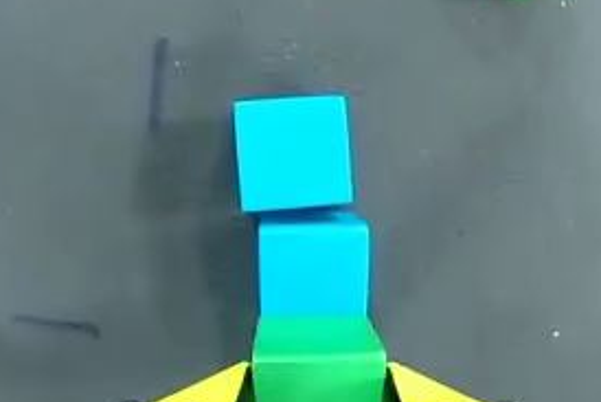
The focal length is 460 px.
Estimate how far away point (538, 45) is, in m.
0.158
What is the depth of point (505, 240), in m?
0.162
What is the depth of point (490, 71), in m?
0.157
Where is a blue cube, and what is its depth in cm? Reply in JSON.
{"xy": [292, 139], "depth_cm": 12.2}
